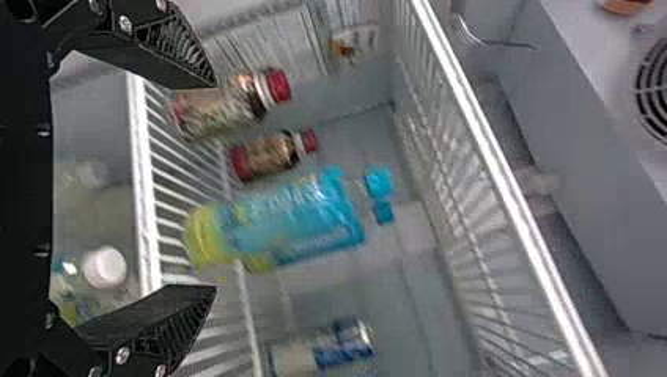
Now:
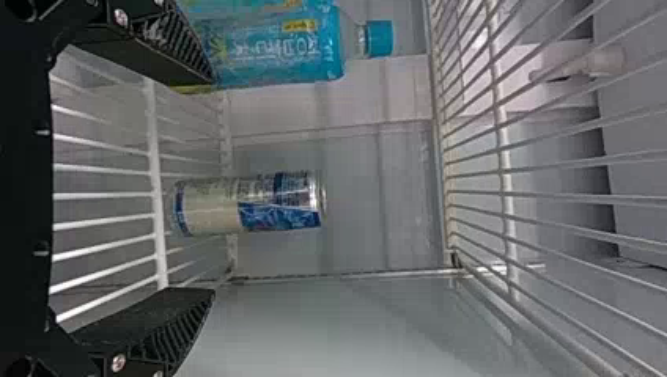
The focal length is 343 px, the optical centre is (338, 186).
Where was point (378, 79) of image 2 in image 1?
[390, 225]
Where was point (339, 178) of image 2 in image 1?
[378, 308]
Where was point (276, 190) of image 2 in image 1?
[337, 335]
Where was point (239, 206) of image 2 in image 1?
[314, 353]
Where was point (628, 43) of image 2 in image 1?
[558, 168]
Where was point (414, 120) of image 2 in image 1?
[425, 250]
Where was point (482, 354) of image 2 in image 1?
out of view
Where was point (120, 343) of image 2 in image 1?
on the gripper
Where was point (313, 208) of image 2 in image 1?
[366, 343]
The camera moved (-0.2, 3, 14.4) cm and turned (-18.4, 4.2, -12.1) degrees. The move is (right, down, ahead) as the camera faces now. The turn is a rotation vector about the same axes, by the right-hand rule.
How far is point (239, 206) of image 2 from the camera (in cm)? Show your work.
Same point in image 1: (314, 353)
Lens distortion: small
Without the rotation = (314, 353) rotated by (18.4, -4.2, 12.1) degrees = (271, 223)
Parallax in x = 271 - 239 = 32 px
Pixels from centre = 271 - 338 = -67 px
Depth = (focal length · move right - pixels from centre · move ahead) / parallax = (343 · (-0.2) - (-67) · 14.4) / 32 = (-68.6 - (-964.8)) / 32 = 896.2 / 32 = 28.0 cm
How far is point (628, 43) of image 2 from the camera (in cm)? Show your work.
Same point in image 1: (558, 168)
Lens distortion: small
Without the rotation = (558, 168) rotated by (18.4, -4.2, 12.1) degrees = (544, 102)
Parallax in x = 544 - 628 = -84 px
Pixels from centre = 544 - 338 = 206 px
Depth = (focal length · move right - pixels from centre · move ahead) / parallax = (343 · (-0.2) - 206 · 14.4) / (-84) = (-68.6 - 2966.4) / (-84) = -3035 / (-84) = 36.1 cm
